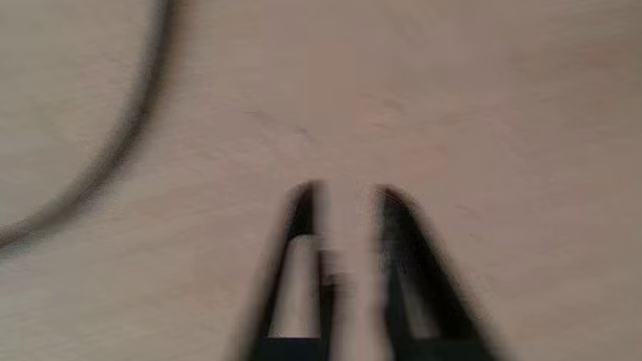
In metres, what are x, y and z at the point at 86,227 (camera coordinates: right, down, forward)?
(-0.091, 0.018, 0.181)

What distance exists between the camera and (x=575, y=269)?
0.719ft

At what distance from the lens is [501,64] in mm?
210

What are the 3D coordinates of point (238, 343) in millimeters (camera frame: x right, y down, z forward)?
(-34, 68, 192)

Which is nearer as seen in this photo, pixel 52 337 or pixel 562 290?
pixel 52 337

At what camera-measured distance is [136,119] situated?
184mm

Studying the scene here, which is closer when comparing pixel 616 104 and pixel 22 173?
pixel 22 173

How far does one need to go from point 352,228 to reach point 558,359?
121 millimetres

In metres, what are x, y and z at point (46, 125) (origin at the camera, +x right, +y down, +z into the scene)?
(-0.104, -0.021, 0.178)

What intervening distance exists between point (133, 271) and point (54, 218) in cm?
3.6

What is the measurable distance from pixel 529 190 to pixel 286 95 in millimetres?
116

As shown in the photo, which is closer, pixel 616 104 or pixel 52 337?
pixel 52 337

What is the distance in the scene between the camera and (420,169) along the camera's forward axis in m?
0.204

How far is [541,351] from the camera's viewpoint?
8.60 inches

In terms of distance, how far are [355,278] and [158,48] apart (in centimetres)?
12.0

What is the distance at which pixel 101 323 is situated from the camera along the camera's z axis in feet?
0.599

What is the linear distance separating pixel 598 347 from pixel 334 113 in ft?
0.556

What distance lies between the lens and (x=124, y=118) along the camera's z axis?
18.3 centimetres

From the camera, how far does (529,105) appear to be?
0.212m

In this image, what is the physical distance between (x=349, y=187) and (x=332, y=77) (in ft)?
0.150

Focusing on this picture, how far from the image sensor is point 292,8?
0.193 m
